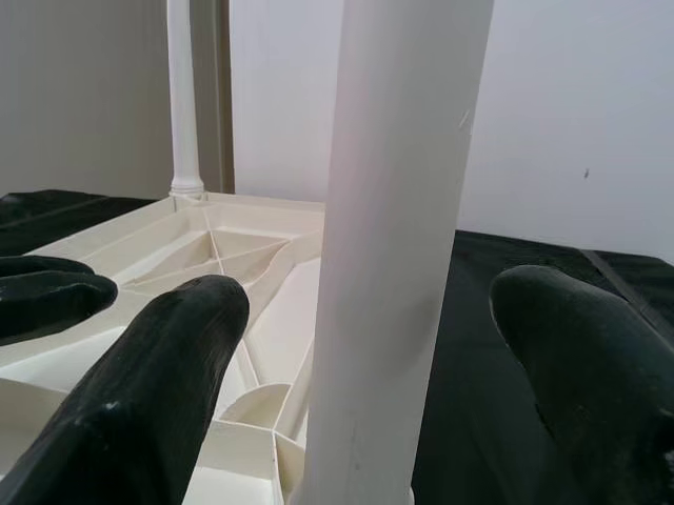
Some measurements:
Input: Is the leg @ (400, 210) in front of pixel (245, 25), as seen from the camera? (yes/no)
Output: yes
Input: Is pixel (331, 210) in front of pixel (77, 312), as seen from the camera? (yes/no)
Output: yes
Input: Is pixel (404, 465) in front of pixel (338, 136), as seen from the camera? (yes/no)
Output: no
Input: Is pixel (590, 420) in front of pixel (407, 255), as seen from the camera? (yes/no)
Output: yes
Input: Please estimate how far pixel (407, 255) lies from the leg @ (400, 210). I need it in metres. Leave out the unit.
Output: 0.010
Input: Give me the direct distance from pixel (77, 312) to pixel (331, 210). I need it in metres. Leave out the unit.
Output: 0.146
